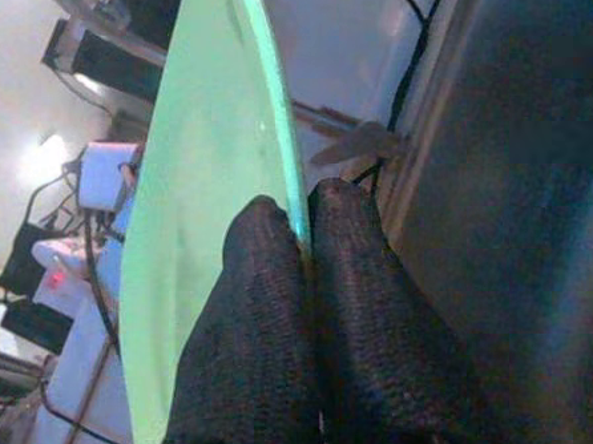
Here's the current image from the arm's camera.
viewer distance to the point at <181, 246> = 22 centimeters
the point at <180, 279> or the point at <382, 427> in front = The point at <382, 427>
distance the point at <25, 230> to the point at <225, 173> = 48 centimeters
